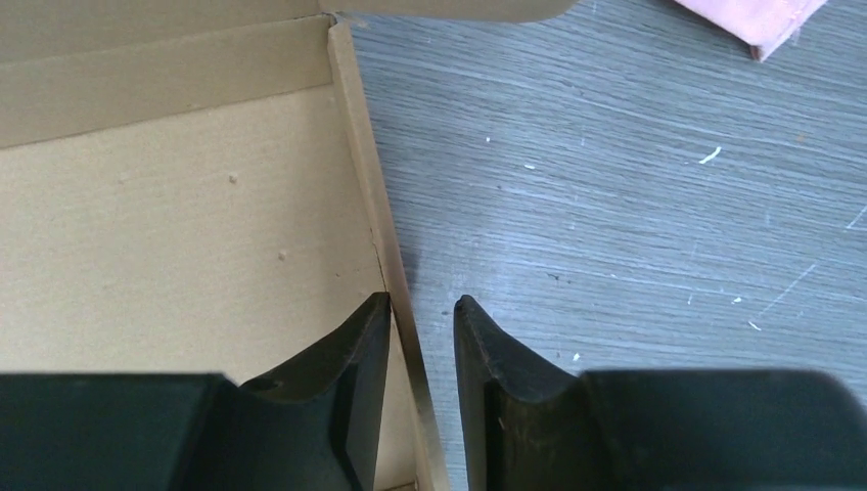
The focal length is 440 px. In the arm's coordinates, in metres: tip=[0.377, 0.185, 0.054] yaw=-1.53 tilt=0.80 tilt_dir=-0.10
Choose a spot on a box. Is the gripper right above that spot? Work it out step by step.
Box: at (199, 242)
Going straight down, the gripper lands at: (407, 286)
Error right in the image ≈ -0.082 m
Error up in the image ≈ 0.018 m
Image right, in the arm's axes = (cos(yaw), sin(yaw)) = (cos(-1.53), sin(-1.53)) = (0.041, -0.999)
Image up, in the arm's axes = (-sin(yaw), cos(yaw)) = (0.999, 0.041)
Move = error right · image right + error up · image up = -0.082 · (0.041, -0.999) + 0.018 · (0.999, 0.041) = (0.015, 0.083) m
Target = tip + move = (0.377, 0.185) + (0.015, 0.083) = (0.392, 0.268) m
Length of the move = √(0.015² + 0.083²) = 0.084 m
Lined up (within 0.02 m)? 0.084 ≥ 0.02, so no
